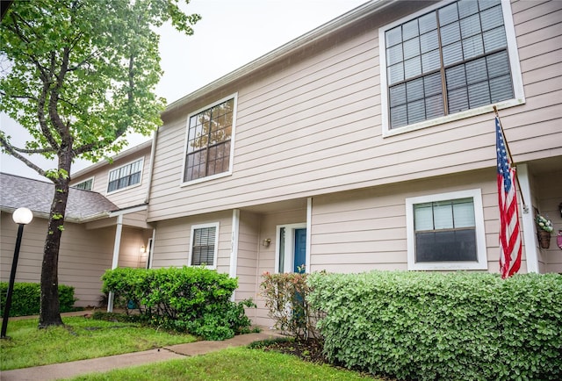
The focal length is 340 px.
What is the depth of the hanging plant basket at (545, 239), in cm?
439.1
